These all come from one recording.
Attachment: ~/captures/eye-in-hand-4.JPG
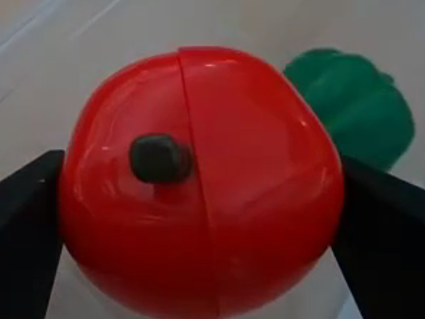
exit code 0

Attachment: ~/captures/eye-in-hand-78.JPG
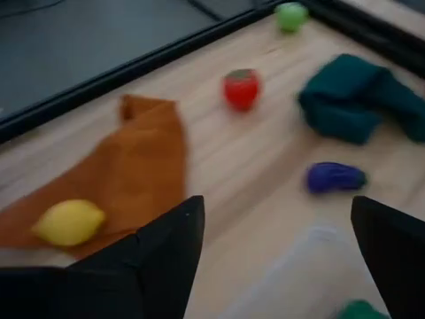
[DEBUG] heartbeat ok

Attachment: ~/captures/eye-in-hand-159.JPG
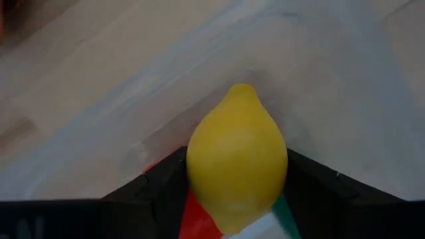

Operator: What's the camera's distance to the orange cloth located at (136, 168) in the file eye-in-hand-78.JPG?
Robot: Maybe 29.8 cm.
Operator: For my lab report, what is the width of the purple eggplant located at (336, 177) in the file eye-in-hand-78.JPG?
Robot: Around 3.2 cm across.
